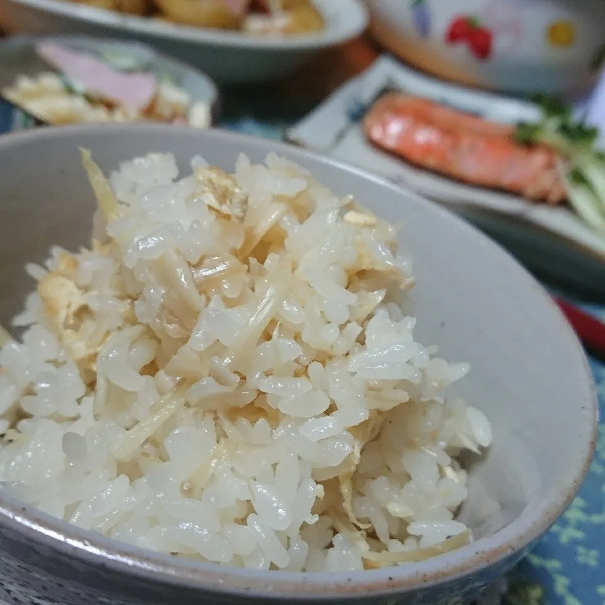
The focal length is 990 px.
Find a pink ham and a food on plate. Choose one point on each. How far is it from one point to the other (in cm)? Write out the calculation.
Pink ham: pixel (102, 77), depth: about 42.9 cm
Food on plate: pixel (464, 147), depth: about 45.8 cm
Difference in the image plane: about 16.4 cm
Depth difference = 45.8 - 42.9 = 2.9 cm
Distance = sqrt(difference in the image plane^2 + depth difference^2) = sqrt(16.4^2 + 2.9^2) = 16.7 cm
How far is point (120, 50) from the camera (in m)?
0.45
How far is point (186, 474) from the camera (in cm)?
25.7
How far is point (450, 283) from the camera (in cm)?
30.2
